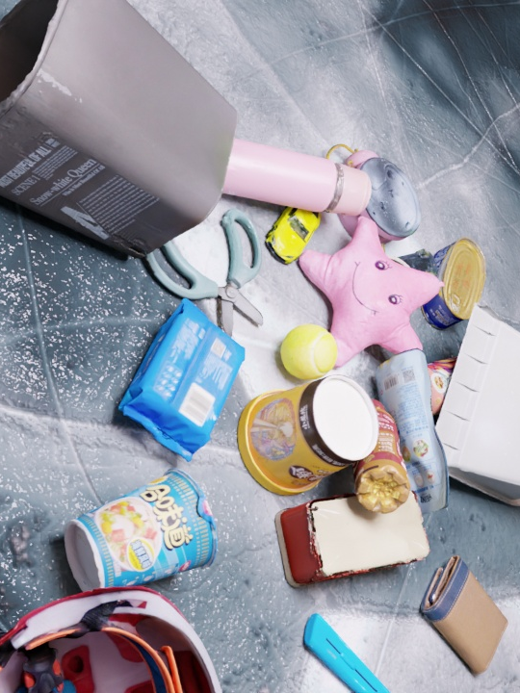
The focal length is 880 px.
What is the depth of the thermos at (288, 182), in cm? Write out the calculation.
Opposite edges: (227, 165), (370, 197)
Actual span parallel to the image plane: about 17.8 cm
Span in pixels = sqrt((370 - 227)^2 + (197 - 165)^2) = 147 px
Distance = focal length * actual span / span in pixels = 880 * 17.8 / 147 = 106.6 cm
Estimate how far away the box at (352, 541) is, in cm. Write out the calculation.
Opposite edges: (280, 550), (423, 520)
Actual span parallel to the image plane: about 16.1 cm
Span in pixels = sqrt((423 - 280)^2 + (550 - 520)^2) = 146 px
Distance = focal length * actual span / span in pixels = 880 * 16.1 / 146 = 97.0 cm
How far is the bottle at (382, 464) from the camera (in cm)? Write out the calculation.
Opposite edges: (373, 401), (397, 508)
Actual span parallel to the image plane: about 12.4 cm
Span in pixels = sqrt((397 - 373)^2 + (508 - 401)^2) = 110 px
Distance = focal length * actual span / span in pixels = 880 * 12.4 / 110 = 99.2 cm
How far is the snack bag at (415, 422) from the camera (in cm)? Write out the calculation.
Opposite edges: (396, 354), (427, 513)
Actual span parallel to the image plane: about 19.3 cm
Span in pixels = sqrt((427 - 396)^2 + (513 - 354)^2) = 162 px
Distance = focal length * actual span / span in pixels = 880 * 19.3 / 162 = 104.8 cm
